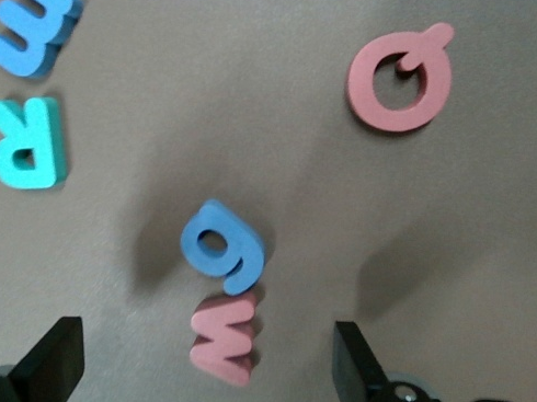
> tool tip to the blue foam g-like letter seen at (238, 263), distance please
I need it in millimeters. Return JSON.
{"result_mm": 34}
